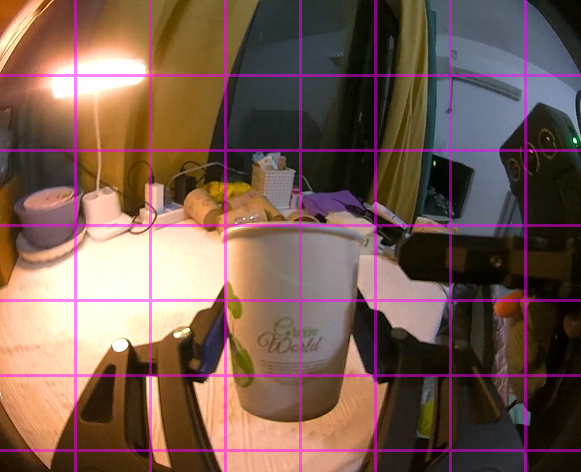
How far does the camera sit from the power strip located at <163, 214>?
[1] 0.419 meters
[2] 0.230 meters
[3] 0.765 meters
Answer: [1]
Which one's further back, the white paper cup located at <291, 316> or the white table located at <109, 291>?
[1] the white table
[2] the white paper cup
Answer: [1]
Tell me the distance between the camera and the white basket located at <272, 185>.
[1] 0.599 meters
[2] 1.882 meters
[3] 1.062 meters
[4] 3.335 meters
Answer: [1]
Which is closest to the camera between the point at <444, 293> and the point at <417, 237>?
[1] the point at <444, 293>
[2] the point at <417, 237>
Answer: [2]
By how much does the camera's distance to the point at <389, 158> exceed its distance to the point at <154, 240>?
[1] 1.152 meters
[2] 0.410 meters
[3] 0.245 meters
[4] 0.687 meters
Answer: [4]
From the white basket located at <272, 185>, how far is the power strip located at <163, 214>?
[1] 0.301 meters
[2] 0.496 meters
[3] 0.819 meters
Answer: [1]
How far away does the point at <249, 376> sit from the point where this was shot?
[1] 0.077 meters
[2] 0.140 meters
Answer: [1]
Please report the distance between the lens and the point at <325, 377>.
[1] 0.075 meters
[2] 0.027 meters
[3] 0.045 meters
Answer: [1]
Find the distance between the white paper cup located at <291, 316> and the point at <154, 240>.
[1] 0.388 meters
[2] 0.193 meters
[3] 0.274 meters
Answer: [1]
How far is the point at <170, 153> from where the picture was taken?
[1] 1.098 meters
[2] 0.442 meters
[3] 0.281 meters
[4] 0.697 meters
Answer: [2]
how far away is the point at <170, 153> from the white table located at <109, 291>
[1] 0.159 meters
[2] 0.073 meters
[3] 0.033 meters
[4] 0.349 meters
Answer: [4]
